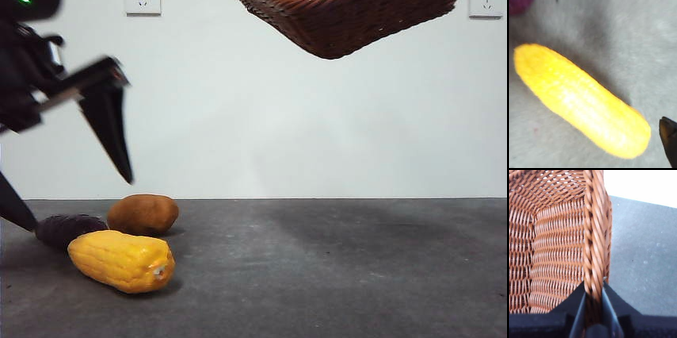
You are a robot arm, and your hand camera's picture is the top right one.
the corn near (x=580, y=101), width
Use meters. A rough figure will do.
0.04 m.
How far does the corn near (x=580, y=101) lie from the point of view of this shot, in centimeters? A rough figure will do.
17 cm.
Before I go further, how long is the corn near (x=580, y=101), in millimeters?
133 mm.
